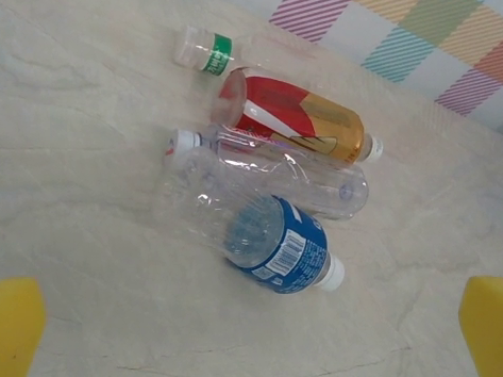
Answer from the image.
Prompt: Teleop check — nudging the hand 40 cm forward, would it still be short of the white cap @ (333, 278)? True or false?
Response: false

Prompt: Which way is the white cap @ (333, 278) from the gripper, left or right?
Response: right

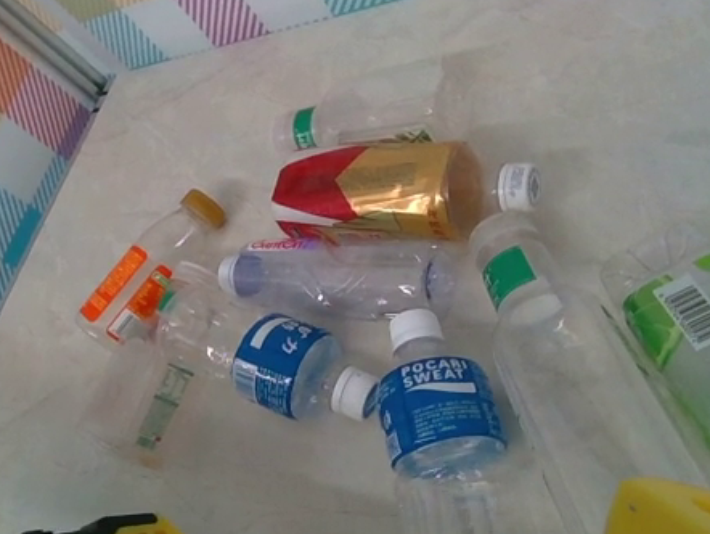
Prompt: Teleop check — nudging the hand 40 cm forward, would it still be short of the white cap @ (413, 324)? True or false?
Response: false

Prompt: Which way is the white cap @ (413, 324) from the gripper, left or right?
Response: right

